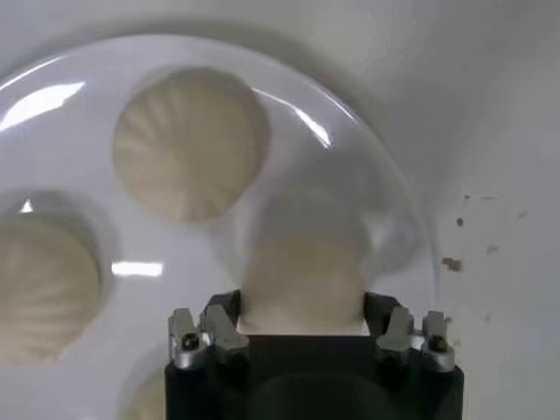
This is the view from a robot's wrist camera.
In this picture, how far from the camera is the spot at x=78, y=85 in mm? 213
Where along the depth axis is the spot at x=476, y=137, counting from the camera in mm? 253
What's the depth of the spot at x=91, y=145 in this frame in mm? 224
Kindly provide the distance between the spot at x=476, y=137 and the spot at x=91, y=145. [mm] 249
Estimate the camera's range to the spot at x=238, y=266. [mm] 241
